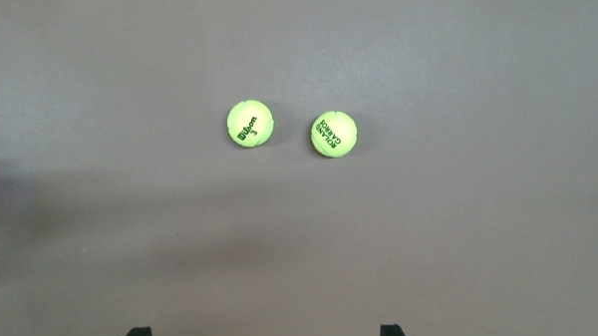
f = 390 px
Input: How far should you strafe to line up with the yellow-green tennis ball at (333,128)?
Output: right by 2.9 in
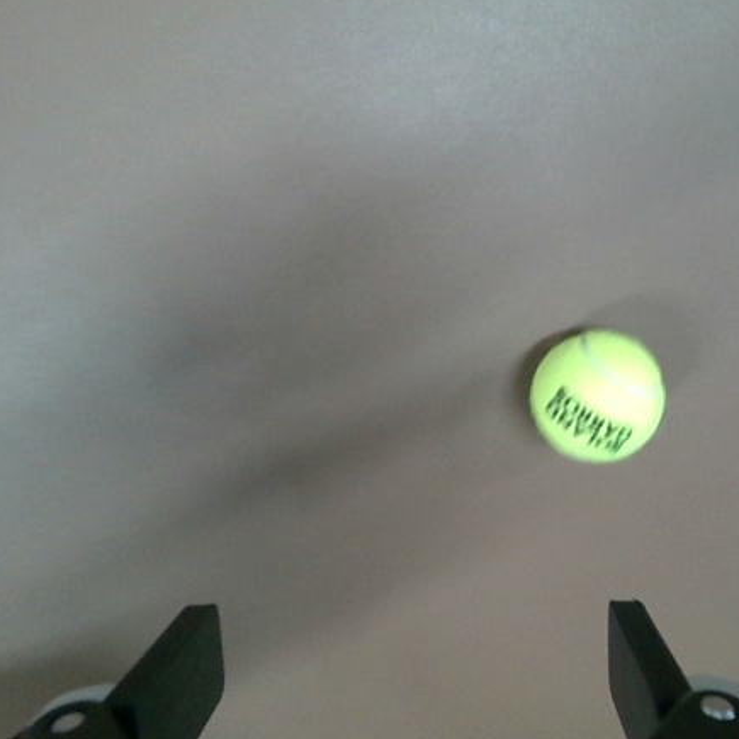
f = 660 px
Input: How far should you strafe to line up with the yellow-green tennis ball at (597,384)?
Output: right by 3.1 in
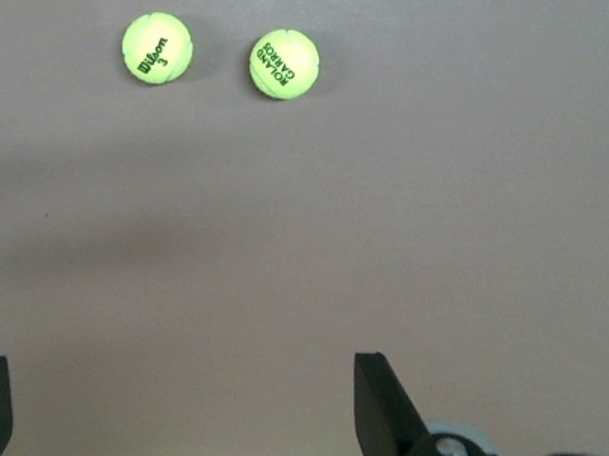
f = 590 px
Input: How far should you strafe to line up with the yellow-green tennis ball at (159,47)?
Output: left by 1.7 in
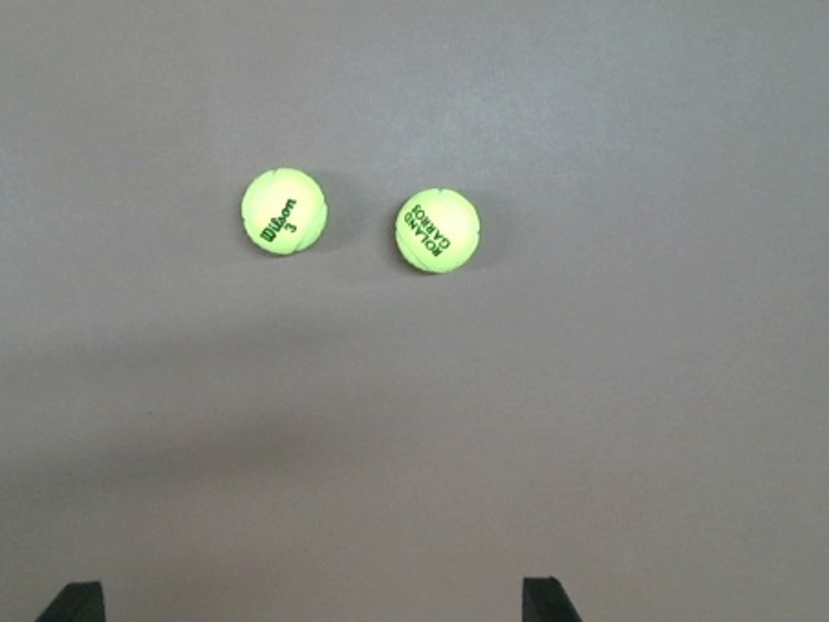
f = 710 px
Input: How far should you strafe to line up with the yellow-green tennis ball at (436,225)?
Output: right by 2.9 in
